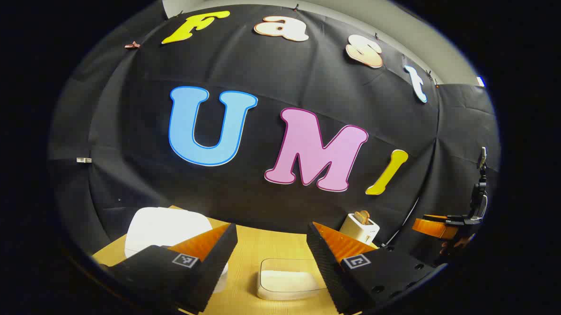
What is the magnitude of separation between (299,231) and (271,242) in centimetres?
15.9

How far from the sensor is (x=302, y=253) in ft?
1.852

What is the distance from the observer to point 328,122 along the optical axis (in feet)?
1.688

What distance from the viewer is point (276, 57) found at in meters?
0.444

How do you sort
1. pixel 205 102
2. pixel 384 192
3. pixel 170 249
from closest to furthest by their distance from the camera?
1. pixel 170 249
2. pixel 205 102
3. pixel 384 192

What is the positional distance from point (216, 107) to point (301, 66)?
354 millimetres

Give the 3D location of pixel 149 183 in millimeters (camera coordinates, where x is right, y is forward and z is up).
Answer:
(-642, 526, -148)

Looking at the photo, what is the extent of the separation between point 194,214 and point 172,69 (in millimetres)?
646

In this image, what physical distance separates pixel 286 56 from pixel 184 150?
554 millimetres

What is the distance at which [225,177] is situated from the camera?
54.8 centimetres

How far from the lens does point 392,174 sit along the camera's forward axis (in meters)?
0.526

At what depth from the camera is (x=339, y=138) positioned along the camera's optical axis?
0.532 m

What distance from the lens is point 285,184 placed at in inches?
22.82

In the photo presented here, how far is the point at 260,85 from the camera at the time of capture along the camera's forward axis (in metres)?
0.464

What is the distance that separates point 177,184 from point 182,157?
0.164 m

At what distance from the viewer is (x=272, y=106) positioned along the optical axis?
1.597 feet

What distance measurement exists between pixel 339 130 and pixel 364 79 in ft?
0.923

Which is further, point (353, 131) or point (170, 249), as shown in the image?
point (353, 131)

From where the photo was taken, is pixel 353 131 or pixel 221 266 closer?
pixel 221 266

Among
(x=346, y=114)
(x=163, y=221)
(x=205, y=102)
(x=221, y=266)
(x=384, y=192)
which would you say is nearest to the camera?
(x=221, y=266)

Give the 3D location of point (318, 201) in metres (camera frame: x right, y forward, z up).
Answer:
(0.167, 0.624, -0.220)

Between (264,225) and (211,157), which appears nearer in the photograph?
(211,157)

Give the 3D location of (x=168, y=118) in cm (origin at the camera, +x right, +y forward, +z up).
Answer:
(-42.4, 44.4, 17.2)
